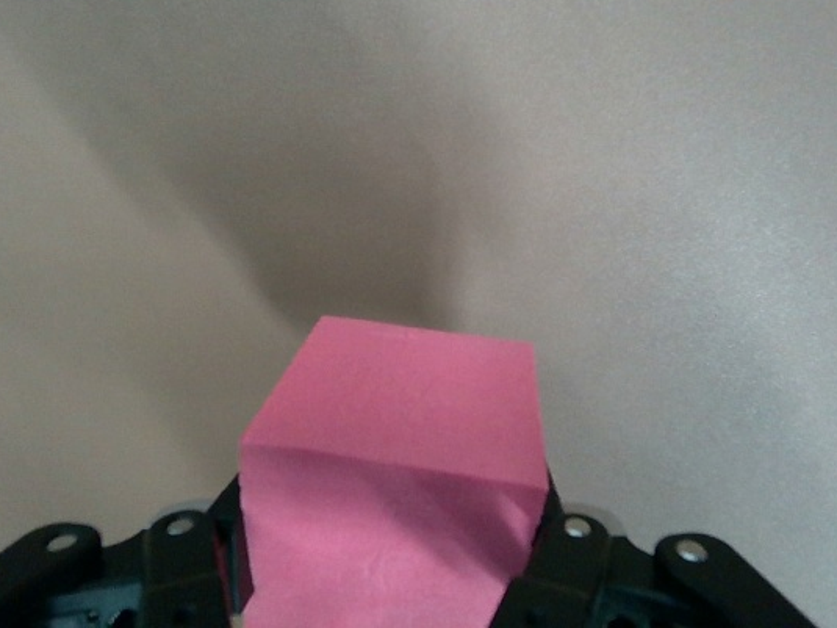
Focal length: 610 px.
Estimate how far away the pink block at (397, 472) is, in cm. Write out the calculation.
True size ≈ 6.0 cm
Edge pixels: (240, 472), (546, 472)
Size in pixels = 546 - 240 = 306 px
Depth = focal length · true size / size in pixels = 610 · 6.0 / 306 = 12.0 cm
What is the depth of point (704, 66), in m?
0.189
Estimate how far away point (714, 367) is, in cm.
22.5
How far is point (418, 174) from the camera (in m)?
0.213
